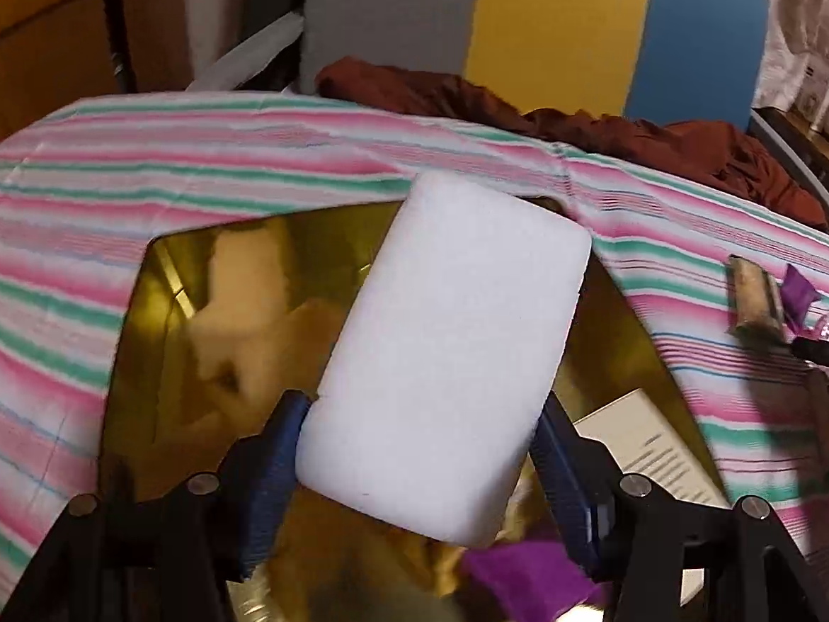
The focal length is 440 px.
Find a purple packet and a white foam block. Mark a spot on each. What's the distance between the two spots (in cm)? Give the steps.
Purple packet: at (527, 580), depth ≈ 13.7 cm
White foam block: at (448, 354), depth ≈ 10.7 cm
Difference across the image ≈ 10.4 cm
Depth difference = 13.7 - 10.7 = 3.0 cm
Distance = √(difference across the image² + depth difference²) = √(10.4² + 3.0²) = 10.8 cm
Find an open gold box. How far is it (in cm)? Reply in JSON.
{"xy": [172, 325], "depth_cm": 25.4}
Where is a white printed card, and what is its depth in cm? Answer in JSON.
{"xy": [653, 446], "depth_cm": 16.7}
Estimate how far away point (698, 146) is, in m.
0.561
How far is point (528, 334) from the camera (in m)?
0.110
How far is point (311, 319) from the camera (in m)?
0.193
